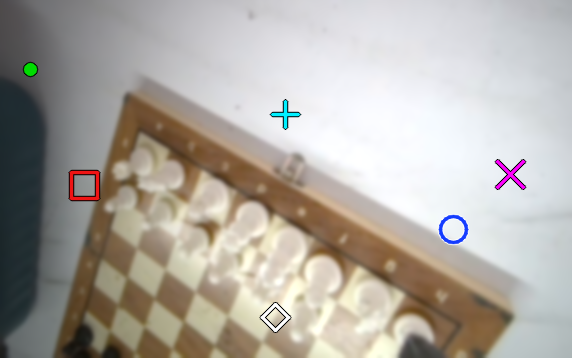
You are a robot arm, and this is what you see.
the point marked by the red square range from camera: 29.7cm.
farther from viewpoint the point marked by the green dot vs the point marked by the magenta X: The point marked by the green dot.
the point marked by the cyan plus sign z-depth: 24.1cm.
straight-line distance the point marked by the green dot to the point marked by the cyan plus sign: 21.4cm.
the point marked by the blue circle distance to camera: 23.4cm.
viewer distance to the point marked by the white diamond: 25.9cm.
